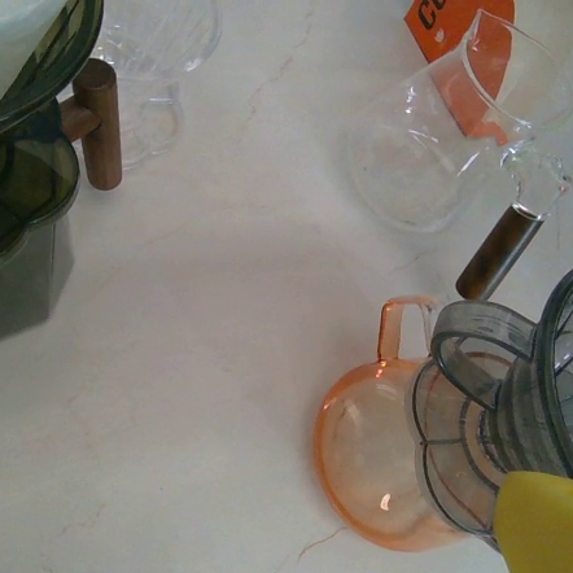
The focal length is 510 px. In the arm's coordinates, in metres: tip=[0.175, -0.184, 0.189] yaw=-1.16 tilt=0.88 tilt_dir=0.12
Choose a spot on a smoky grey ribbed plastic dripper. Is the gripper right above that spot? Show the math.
Smoky grey ribbed plastic dripper: at (542, 390)
Going straight down, the gripper lands at: (123, 512)
Error right in the image ~ 0.097 m
Error up in the image ~ 0.029 m
Image right, in the arm's axes = (cos(yaw), sin(yaw)) = (cos(-1.16), sin(-1.16)) = (0.399, -0.917)
Image up, in the arm's axes = (-sin(yaw), cos(yaw)) = (0.917, 0.399)
Move = error right * image right + error up * image up = 0.097 * (0.399, -0.917) + 0.029 * (0.917, 0.399) = (0.065, -0.077) m
Target = tip + move = (0.175, -0.184) + (0.065, -0.077) = (0.240, -0.261) m
Distance to move = sqrt(0.065**2 + (-0.077)**2) = 0.101 m
Lined up (within 0.02 m)? 0.101 >= 0.02, so no
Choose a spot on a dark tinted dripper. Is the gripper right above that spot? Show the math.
Dark tinted dripper: at (56, 71)
Going straight down, the gripper lands at: (123, 512)
Error right in the image ~ -0.044 m
Error up in the image ~ 0.099 m
Image right, in the arm's axes = (cos(yaw), sin(yaw)) = (cos(-1.16), sin(-1.16)) = (0.399, -0.917)
Image up, in the arm's axes = (-sin(yaw), cos(yaw)) = (0.917, 0.399)
Move = error right * image right + error up * image up = -0.044 * (0.399, -0.917) + 0.099 * (0.917, 0.399) = (0.073, 0.080) m
Target = tip + move = (0.175, -0.184) + (0.073, 0.080) = (0.248, -0.104) m
Distance to move = sqrt(0.073**2 + 0.080**2) = 0.108 m
Lined up (within 0.02 m)? 0.108 >= 0.02, so no
